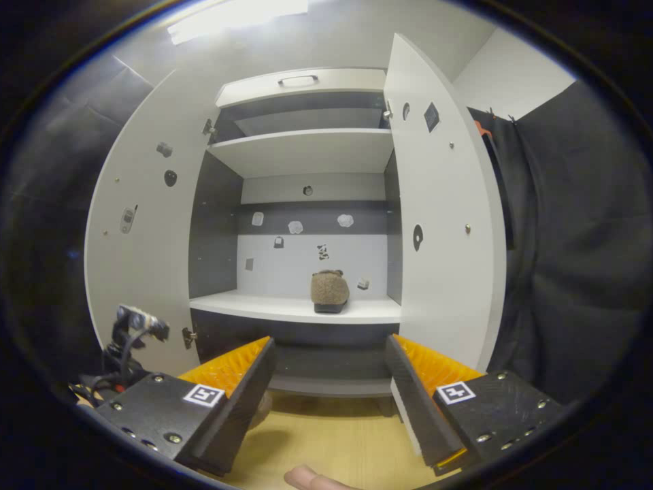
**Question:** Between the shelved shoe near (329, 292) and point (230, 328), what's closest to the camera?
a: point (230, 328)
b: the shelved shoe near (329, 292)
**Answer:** b

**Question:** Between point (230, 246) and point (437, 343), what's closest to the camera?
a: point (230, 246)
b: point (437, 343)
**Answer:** b

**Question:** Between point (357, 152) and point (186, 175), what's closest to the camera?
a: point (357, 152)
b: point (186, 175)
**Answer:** b

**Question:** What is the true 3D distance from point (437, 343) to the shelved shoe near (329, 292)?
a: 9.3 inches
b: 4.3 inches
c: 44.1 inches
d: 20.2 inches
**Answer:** a

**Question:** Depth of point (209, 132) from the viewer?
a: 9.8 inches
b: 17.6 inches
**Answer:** b

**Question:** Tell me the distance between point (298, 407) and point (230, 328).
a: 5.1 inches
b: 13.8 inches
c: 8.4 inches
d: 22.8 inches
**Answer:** b

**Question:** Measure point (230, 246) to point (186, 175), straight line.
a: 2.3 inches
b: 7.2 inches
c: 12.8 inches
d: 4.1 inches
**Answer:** c

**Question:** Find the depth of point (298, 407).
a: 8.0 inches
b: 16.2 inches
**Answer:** b

